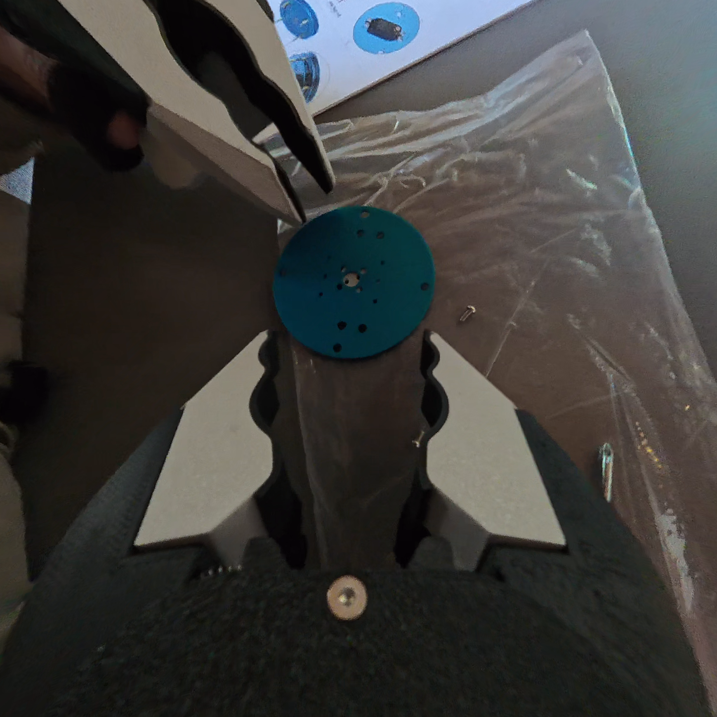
Where along the depth axis is point <604, 236>, counting from the camera? (Unit: centimetres)
=> 16.0 centimeters.
How far away from the viewer does point <713, 245> sit? (Unit: centimetres)
=> 15.2 centimeters.
So how far away from us is point <666, 393> in this picture? (Unit: centimetres)
=> 14.0 centimeters.
